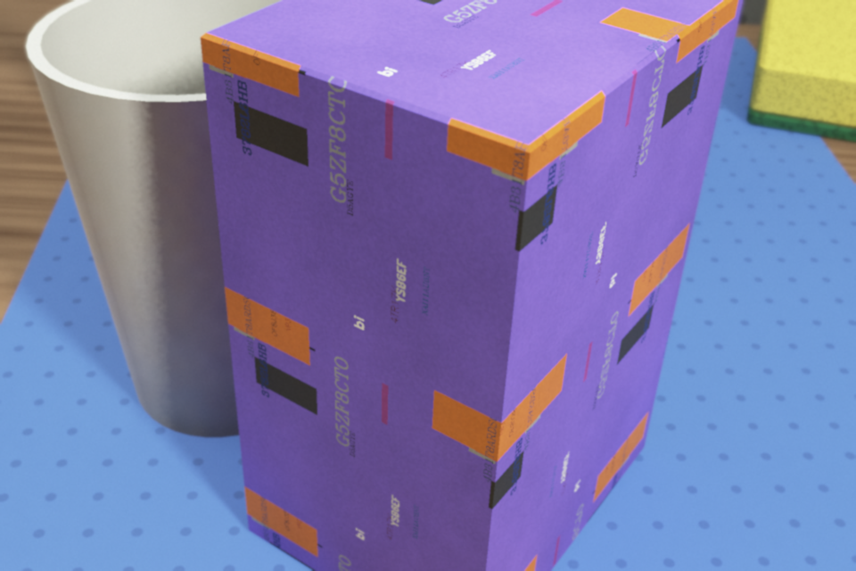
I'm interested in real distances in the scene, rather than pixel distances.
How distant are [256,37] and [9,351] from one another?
174 mm

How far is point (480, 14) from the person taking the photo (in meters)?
0.193

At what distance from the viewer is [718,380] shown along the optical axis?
1.025 ft

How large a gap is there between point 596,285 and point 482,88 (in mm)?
52

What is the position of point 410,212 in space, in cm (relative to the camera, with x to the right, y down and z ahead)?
(-0.3, -1.2, 17.3)

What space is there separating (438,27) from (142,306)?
11.2 cm

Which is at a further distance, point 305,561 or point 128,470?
point 128,470

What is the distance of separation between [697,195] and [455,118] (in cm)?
9.8

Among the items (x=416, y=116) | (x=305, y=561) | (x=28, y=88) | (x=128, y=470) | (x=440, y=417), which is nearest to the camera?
(x=416, y=116)

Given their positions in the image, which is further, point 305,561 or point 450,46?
point 305,561

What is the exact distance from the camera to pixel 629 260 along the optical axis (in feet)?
0.697

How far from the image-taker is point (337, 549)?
238 millimetres

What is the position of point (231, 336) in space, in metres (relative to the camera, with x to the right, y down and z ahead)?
(-0.042, 0.011, 0.222)

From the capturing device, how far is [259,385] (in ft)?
0.736

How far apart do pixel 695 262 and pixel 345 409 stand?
0.192m

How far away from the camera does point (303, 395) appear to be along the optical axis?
216mm

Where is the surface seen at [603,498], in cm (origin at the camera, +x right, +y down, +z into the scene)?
(4.5, 5.5, 26.9)

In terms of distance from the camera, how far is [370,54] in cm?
17.7

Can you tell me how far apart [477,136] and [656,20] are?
0.192 ft

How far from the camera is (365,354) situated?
0.198 m

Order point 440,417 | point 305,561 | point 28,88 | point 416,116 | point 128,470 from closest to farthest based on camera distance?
point 416,116 < point 440,417 < point 305,561 < point 128,470 < point 28,88

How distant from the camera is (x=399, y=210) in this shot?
17.4cm
